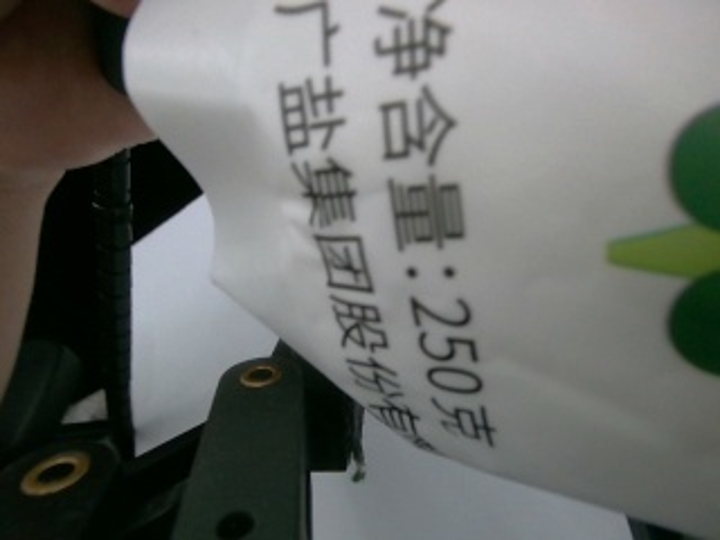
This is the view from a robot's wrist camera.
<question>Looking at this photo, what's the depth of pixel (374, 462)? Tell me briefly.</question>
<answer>The range from the camera to pixel (374, 462) is 18.3cm.</answer>
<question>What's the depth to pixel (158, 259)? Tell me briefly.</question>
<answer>The camera sees pixel (158, 259) at a depth of 37.5cm.</answer>
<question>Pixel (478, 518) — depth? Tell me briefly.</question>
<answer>Pixel (478, 518) lies at roughly 15.2cm from the camera.</answer>
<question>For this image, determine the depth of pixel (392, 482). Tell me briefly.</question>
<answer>Pixel (392, 482) lies at roughly 17.4cm from the camera.</answer>
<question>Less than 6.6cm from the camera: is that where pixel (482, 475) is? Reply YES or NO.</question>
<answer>NO</answer>
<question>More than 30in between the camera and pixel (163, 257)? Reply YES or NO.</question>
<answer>NO</answer>
